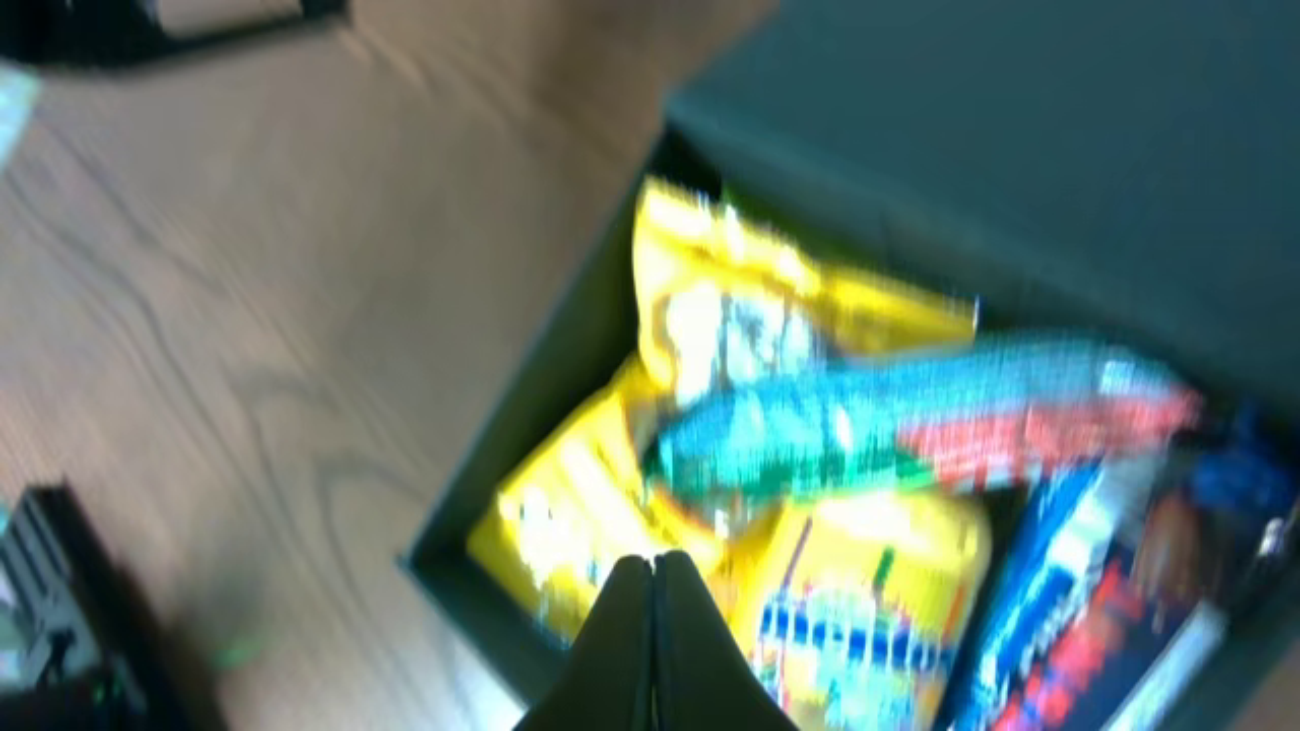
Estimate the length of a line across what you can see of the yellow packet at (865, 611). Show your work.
True span: about 6.1 cm
Edges: (736, 611), (969, 611)
Apparent span = 969 - 736 = 233 px
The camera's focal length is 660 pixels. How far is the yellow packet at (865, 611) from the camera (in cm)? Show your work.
Depth = focal length * true span / apparent span = 660 * 6.1 / 233 = 17.3 cm
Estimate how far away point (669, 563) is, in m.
0.086
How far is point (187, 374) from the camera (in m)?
0.447
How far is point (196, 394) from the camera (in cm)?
43.9
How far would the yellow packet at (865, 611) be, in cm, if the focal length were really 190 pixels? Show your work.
Depth = focal length * true span / apparent span = 190 * 6.1 / 233 = 5.0 cm
